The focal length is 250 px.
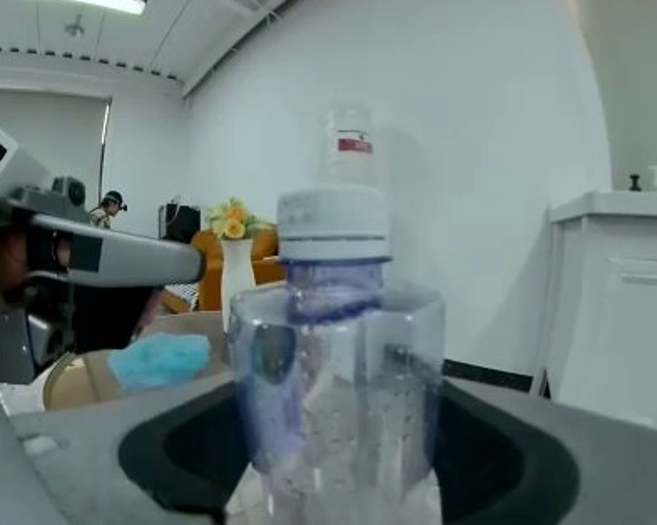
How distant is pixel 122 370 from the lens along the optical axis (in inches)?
14.82

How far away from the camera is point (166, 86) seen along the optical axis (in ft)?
9.45

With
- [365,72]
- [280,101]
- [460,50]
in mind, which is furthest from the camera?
[280,101]

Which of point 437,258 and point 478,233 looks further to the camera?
point 437,258

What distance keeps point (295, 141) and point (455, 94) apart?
1.12 metres

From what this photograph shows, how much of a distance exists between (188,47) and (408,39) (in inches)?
111.19

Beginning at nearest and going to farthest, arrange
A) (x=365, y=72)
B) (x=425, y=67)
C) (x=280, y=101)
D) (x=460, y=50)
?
1. (x=460, y=50)
2. (x=425, y=67)
3. (x=365, y=72)
4. (x=280, y=101)

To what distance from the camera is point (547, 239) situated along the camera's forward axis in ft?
2.62

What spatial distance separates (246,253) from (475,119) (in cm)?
109.7

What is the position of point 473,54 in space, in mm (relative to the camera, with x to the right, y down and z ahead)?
(676, -977, 865)

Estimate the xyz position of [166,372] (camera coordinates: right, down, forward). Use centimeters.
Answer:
(-29.3, 19.9, 40.0)

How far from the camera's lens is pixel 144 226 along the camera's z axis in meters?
2.98

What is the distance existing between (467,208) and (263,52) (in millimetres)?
2331

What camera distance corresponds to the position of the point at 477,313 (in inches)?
40.03

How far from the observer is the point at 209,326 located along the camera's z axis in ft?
2.30

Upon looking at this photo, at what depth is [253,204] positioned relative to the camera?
210.1 centimetres

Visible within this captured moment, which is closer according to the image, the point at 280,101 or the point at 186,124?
the point at 280,101

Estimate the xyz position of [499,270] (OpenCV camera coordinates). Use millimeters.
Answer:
(719, 38, 941)

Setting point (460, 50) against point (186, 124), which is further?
point (186, 124)

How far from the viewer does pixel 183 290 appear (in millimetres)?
1538

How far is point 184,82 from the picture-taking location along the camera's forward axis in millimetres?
3009

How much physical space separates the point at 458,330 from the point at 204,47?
12.537 ft

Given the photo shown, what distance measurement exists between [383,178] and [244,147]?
1521 millimetres
